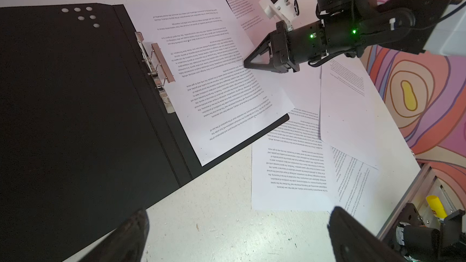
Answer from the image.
Prompt: Suppose the arm on whichever side of the frame is closer handles the folder seen at (60, 98). Is that the right-side arm?
Response: no

Prompt: Fill the blank with right or left so the sentence is incorrect for the camera view: 'The gripper is not to the ___ of the metal clip seen at (153, 70).'
Response: right

Prompt: Suppose the folder seen at (60, 98) stays put and the metal clip seen at (153, 70) is blown away from it. Would the metal clip seen at (153, 70) drift to the right in the photo?
Response: yes

